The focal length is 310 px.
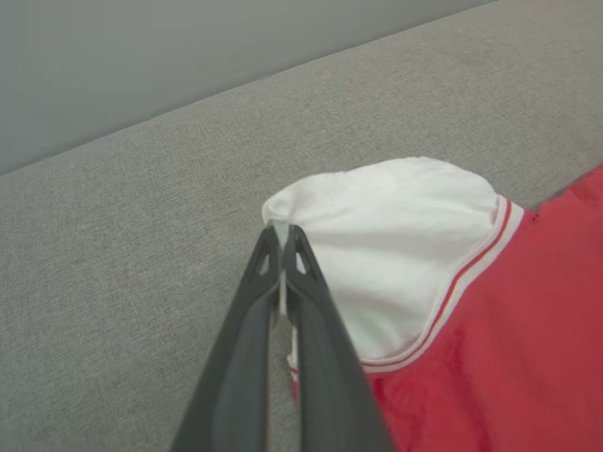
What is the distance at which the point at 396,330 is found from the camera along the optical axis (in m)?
0.16

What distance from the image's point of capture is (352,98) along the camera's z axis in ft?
0.91

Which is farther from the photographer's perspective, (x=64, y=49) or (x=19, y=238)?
(x=64, y=49)

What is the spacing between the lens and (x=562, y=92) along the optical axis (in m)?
0.30

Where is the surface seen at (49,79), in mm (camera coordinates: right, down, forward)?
(-324, -190, 350)

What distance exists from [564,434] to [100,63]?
55.9 cm

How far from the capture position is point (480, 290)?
0.671ft

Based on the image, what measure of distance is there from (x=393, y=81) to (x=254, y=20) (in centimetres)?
25.3

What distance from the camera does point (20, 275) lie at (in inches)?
7.22

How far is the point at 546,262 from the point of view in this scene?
0.714 feet

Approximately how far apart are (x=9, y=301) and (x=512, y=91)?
0.44 metres

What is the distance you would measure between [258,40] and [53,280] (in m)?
0.42

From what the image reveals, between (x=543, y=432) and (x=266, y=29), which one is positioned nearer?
(x=543, y=432)

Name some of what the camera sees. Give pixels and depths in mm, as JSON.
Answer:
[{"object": "garment", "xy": [528, 351], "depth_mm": 193}]

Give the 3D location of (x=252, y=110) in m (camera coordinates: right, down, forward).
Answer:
(-0.044, -0.104, 0.267)

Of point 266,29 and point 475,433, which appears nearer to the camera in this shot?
point 475,433

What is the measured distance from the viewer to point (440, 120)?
269 millimetres

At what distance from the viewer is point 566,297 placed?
0.687ft
